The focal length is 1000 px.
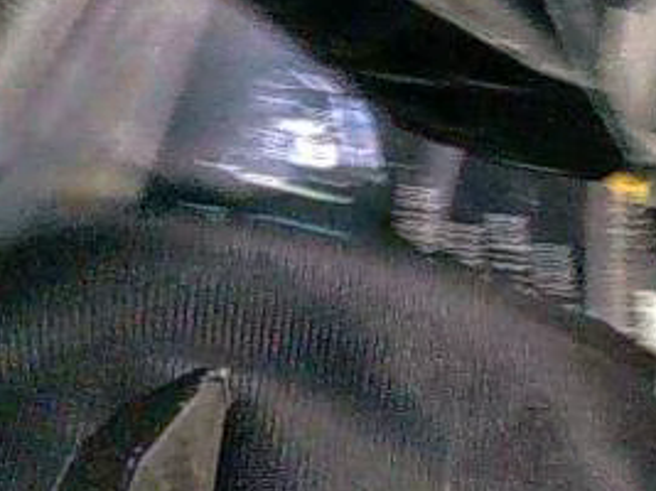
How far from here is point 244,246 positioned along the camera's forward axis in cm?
12.8

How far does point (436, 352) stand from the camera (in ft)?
0.423

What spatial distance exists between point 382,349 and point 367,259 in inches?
0.48

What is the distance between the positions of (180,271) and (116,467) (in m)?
0.044

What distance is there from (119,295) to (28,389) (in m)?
0.015

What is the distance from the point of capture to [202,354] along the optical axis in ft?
0.400

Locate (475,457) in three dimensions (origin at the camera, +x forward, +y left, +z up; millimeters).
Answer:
(125, -19, -27)

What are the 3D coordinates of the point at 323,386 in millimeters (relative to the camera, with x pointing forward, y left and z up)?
(122, 0, -17)

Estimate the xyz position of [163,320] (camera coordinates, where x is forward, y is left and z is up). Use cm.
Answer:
(12.3, 2.0, -0.9)

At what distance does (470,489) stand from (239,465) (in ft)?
0.099

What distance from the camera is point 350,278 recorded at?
0.128m

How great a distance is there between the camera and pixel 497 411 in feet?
0.424

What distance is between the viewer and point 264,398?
0.119m

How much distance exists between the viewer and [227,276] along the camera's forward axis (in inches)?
4.96

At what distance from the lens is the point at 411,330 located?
0.421 ft

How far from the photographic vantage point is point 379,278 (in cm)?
12.9
